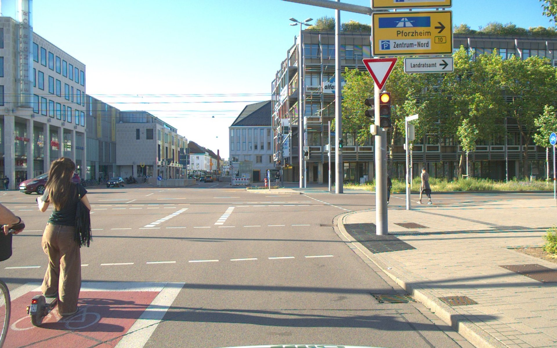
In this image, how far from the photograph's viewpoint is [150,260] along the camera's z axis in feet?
26.1

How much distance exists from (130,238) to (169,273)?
379cm

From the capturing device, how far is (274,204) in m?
21.2

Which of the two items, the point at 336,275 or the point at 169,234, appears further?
the point at 169,234

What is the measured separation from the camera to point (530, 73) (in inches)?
2260

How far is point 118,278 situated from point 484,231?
8.34m

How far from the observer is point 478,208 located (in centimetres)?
1810

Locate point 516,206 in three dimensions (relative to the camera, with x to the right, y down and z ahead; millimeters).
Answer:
(9291, 1340, 18616)

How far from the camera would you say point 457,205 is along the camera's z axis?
2023cm

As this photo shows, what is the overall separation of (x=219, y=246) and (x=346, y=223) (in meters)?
5.21

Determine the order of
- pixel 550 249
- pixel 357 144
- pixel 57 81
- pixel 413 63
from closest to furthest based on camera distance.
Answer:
pixel 550 249 < pixel 413 63 < pixel 357 144 < pixel 57 81

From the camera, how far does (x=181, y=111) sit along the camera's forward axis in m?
33.7

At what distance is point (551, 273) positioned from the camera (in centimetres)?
653

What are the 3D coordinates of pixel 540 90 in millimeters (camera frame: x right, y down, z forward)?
(34772, -10446, 63268)

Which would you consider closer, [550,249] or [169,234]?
[550,249]

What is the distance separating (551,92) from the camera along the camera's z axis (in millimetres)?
64451

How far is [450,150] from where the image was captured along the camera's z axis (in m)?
69.5

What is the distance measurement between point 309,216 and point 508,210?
283 inches

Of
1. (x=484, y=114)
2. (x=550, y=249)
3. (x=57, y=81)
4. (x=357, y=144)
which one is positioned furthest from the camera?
(x=57, y=81)

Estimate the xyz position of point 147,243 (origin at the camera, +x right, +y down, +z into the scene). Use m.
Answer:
(-2.82, 1.44, 9.76)

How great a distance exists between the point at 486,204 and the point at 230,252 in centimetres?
1516

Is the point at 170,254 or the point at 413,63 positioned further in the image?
the point at 413,63

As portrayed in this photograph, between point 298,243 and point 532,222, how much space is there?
7119 millimetres
